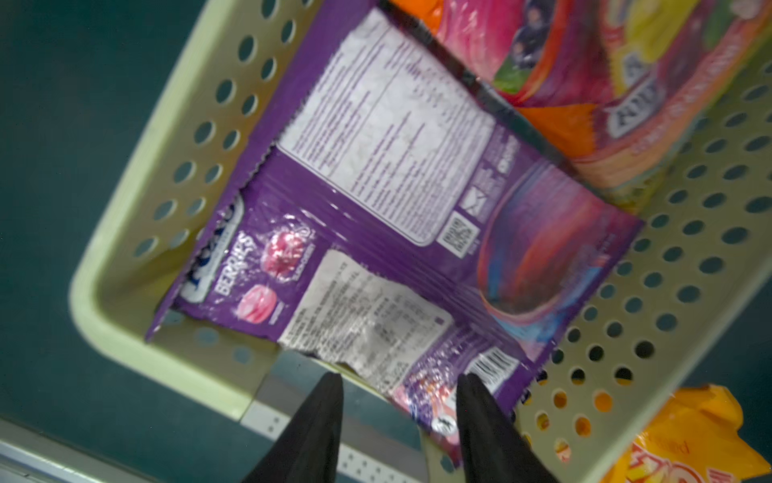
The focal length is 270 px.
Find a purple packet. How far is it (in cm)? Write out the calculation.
Location: (408, 248)
Opposite edges: (261, 167), (532, 378)
Span in pixels = √((532 − 261)² + (378 − 167)²) = 343 px
Real span ≈ 14.2 cm
Distance from the camera = focal length × real span / span in pixels = 270 × 14.2 / 343 = 11.2 cm
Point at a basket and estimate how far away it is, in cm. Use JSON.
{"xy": [695, 267], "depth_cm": 12.9}
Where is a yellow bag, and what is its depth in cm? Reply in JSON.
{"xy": [690, 446], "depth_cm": 16.6}
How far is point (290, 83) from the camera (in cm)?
9.1
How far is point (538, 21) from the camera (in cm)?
9.7
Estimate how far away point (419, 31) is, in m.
0.104
